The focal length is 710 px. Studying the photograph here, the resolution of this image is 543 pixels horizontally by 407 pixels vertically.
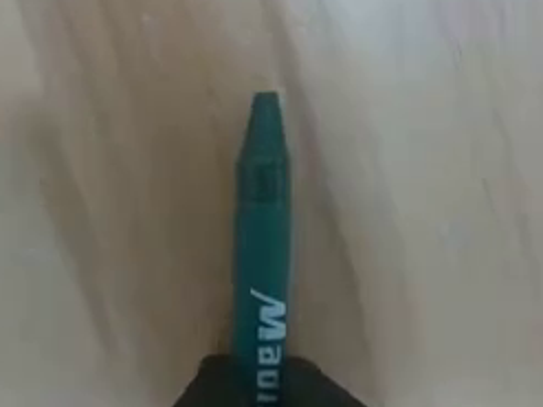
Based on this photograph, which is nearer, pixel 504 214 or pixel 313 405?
pixel 313 405

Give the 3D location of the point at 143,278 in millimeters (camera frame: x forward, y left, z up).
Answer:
(108, 20, -11)

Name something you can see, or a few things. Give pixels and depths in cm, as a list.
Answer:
- green crayon (262, 269): 10.2 cm
- shaft (262, 390): 9.5 cm

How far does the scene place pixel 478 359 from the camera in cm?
11.5

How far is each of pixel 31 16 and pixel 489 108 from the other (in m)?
0.067

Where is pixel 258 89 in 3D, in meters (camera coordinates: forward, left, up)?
(0.106, 0.002, 0.016)

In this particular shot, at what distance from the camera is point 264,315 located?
102mm

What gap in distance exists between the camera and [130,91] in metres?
0.104

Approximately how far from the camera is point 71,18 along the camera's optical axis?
0.102 meters

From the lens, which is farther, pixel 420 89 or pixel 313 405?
pixel 420 89

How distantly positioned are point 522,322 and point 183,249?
0.054 metres

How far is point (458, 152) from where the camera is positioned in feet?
0.362

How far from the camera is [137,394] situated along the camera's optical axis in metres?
0.110

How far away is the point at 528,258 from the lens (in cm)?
11.4

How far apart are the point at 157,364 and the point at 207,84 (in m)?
0.043

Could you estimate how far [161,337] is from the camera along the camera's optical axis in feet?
0.359

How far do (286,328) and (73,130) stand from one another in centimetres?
4.4
